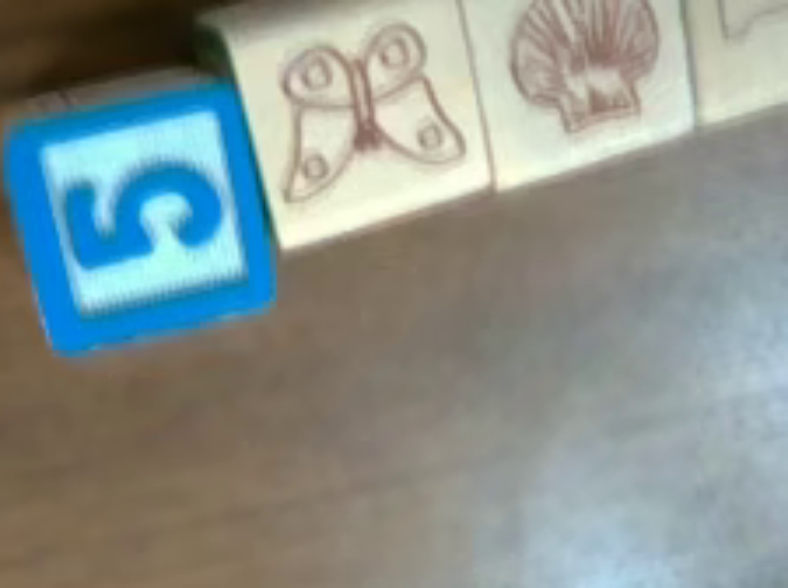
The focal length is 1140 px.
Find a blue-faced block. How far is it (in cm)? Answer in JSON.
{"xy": [134, 197], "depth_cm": 14.0}
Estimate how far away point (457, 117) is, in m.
0.146
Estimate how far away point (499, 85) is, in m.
0.147
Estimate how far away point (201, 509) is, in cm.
18.8
